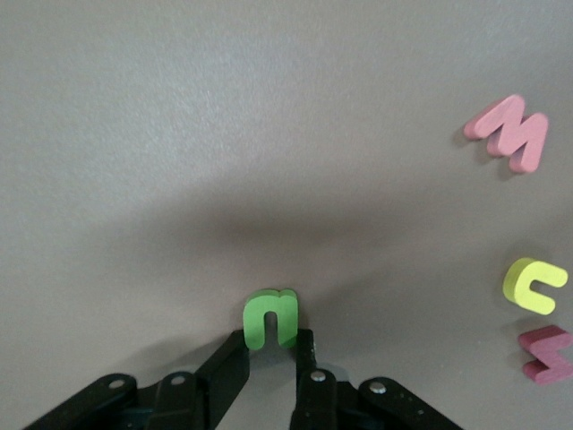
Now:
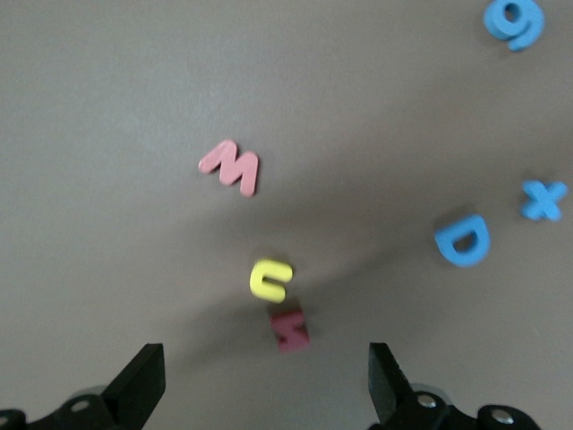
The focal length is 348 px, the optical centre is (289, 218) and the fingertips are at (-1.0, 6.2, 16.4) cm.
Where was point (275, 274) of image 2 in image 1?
[547, 278]
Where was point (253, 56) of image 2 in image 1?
out of view
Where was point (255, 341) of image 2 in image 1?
[498, 365]
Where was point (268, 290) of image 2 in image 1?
[533, 299]
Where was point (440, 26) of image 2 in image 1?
out of view
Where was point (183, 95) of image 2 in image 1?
[452, 32]
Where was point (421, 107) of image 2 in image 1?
out of view
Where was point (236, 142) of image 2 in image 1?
[524, 99]
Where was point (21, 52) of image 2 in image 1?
out of view
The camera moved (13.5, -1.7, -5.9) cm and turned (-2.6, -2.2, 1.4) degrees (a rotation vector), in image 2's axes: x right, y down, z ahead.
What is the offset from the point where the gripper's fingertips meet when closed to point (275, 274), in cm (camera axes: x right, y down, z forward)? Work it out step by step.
Same point in image 1: (547, 278)
Lens distortion: small
Without the rotation = (547, 278) rotated by (2.6, 2.2, -1.4) degrees = (568, 257)
Disparity in x = 568 - 275 = 293 px
Pixels from centre = 568 - 289 = 279 px
Depth = (focal length * move right - pixels from centre * move ahead) / disparity = (348 * 13.5 - 279 * (-5.9)) / 293 = (4698 - (-1646.1)) / 293 = 6344.1 / 293 = 21.7 cm
Right of the camera = (x - centre x) * depth / focal length = (275 - 289) * 21.7 / 348 = -0.9 cm
Down from the camera = (y - centre y) * depth / focal length = (274 - 218) * 21.7 / 348 = 3.5 cm
Offset = (right, down, depth) - fingertips = (-0.9, 3.5, 21.7) - (-1.0, 6.2, 16.4) = (0.1, -2.7, 5.3) cm
Is that point where the fingertips would close? no
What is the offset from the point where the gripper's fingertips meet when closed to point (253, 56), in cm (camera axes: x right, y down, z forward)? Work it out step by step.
Same point in image 1: out of view, so can't triangulate
Depth by eye: about 19.9 cm
Right of the camera = (x - centre x) * depth / focal length = (253 - 289) * 19.9 / 348 = -2.1 cm
Down from the camera = (y - centre y) * depth / focal length = (56 - 218) * 19.9 / 348 = -9.3 cm
Offset = (right, down, depth) - fingertips = (-2.1, -9.3, 19.9) - (-1.0, 6.2, 16.4) = (-1.1, -15.5, 3.5) cm
Is that point where the fingertips would close? no
